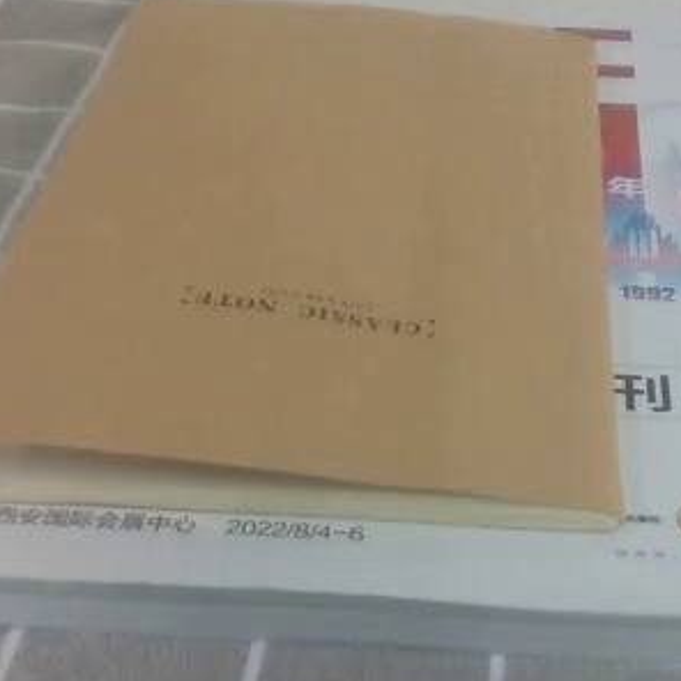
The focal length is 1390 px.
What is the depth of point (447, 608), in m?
0.28
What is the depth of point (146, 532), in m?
0.29
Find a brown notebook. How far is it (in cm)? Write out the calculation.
Position in the image: (300, 281)
Edges: (11, 246), (604, 274)
Apparent size = sqrt((604 - 11)^2 + (274 - 246)^2) = 594 px
Real size ≈ 14.4 cm
Depth = focal length * real size / apparent size = 1390 * 14.4 / 594 = 33.7 cm
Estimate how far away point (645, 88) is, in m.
0.43
